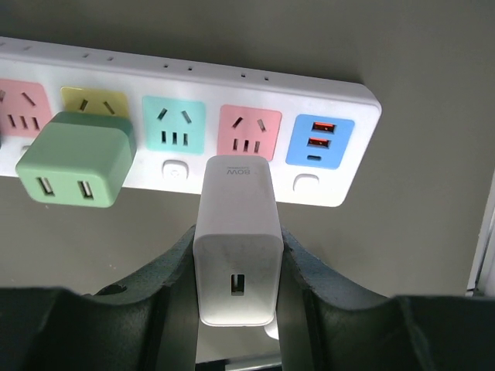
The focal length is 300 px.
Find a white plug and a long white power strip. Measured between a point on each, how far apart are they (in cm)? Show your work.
White plug: at (237, 249), depth: about 10.3 cm
Long white power strip: at (317, 123), depth: about 17.5 cm
Gap in the image plane: about 7.3 cm
Depth gap = 17.5 - 10.3 = 7.2 cm
Total distance = sqrt(gap in the image plane^2 + depth gap^2) = sqrt(7.3^2 + 7.2^2) = 10.3 cm
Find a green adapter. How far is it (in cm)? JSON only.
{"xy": [76, 164], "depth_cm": 14.1}
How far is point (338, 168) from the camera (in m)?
0.194
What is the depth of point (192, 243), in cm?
10.4
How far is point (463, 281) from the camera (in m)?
0.336
